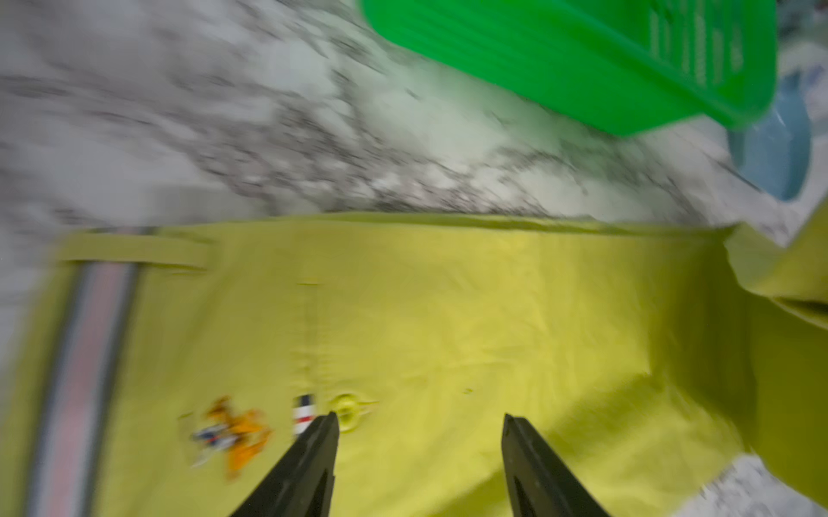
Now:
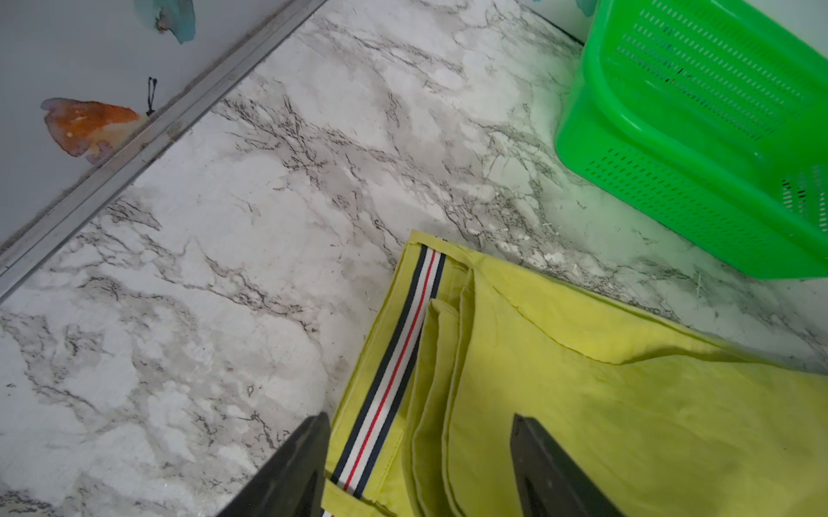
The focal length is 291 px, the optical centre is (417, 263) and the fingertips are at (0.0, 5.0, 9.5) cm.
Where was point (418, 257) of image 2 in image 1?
[67, 286]
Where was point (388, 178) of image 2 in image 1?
[62, 127]
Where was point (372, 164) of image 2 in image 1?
[14, 107]
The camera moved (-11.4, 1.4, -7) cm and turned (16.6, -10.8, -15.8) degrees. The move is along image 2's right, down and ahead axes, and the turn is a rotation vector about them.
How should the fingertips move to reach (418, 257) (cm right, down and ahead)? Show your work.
Match in image 1: (67, 286)
Lens distortion: small
Without the rotation = (67, 286) rotated by (-16.6, 10.8, 15.8) degrees = (168, 285)
Shift in x = 168 − 418 = -250 px
Pixels from centre = 168 − 417 = -249 px
Depth = (focal length × move right − pixels from centre × move ahead) / shift = (291 × (-11.4) − (-249) × (-7)) / (-250) = (-3317.4 − 1743) / (-250) = -5060.4 / (-250) = 20.2 cm
Right of the camera = (x − centre x) × depth / focal length = (418 − 417) × 20.2 / 291 = 0.1 cm
Down from the camera = (y − centre y) × depth / focal length = (257 − 263) × 20.2 / 291 = -0.4 cm
From the fingertips = (right, down, depth) − fingertips = (0.1, -0.4, 20.2) − (0.0, 5.0, 9.5) = (0.1, -5.4, 10.7) cm
If I closed now, would that point be between the fingertips? no
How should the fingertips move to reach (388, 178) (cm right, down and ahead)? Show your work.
Match in image 1: (62, 127)
Lens distortion: small
Without the rotation = (62, 127) rotated by (-16.6, 10.8, 15.8) degrees = (226, 172)
Shift in x = 226 − 388 = -162 px
Pixels from centre = 226 − 417 = -191 px
Depth = (focal length × move right − pixels from centre × move ahead) / shift = (291 × (-11.4) − (-191) × (-7)) / (-162) = (-3317.4 − 1337) / (-162) = -4654.4 / (-162) = 28.7 cm
Right of the camera ≈ -2.9 cm
Down from the camera ≈ -7.9 cm
From the fingertips = (right, down, depth) − fingertips = (-2.9, -7.9, 28.7) − (0.0, 5.0, 9.5) = (-2.9, -12.9, 19.2) cm
If I closed now, would that point be between the fingertips? no
